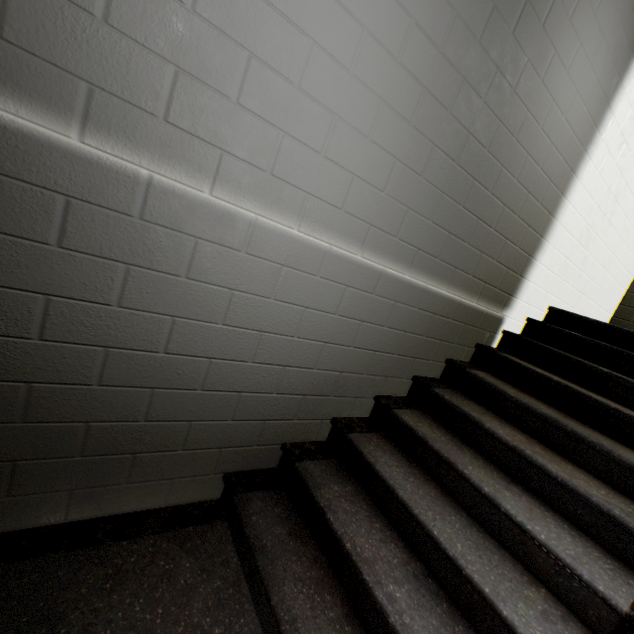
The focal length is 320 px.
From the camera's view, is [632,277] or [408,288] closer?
[408,288]

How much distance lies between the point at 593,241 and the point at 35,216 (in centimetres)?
405

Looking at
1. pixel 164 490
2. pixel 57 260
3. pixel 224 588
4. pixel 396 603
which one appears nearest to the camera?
pixel 57 260

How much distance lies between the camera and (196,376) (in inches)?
56.7

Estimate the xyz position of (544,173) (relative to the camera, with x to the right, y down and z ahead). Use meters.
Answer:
(1.59, -1.00, 2.22)

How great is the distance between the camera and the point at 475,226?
2.05 metres

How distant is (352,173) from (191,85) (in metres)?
0.72

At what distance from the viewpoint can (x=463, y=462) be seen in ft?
5.50

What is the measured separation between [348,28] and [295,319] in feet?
3.99

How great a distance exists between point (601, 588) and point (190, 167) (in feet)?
6.96

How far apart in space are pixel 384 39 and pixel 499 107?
0.88m

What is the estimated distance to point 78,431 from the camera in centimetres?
127

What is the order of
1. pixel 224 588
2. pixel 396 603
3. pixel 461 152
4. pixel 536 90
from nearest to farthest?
pixel 396 603
pixel 224 588
pixel 461 152
pixel 536 90

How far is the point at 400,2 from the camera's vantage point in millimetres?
1302

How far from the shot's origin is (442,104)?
1.58 meters

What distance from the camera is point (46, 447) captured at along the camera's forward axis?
1.23 metres

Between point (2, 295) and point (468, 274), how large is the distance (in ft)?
7.78

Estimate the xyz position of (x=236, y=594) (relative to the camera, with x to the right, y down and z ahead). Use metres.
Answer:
(-0.34, 1.18, 1.34)

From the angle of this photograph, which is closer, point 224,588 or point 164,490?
point 224,588

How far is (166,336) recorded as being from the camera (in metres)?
1.31

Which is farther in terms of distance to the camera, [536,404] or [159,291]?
[536,404]

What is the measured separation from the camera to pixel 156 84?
1009 millimetres

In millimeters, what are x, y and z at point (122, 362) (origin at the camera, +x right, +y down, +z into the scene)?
(-771, 178, 1255)
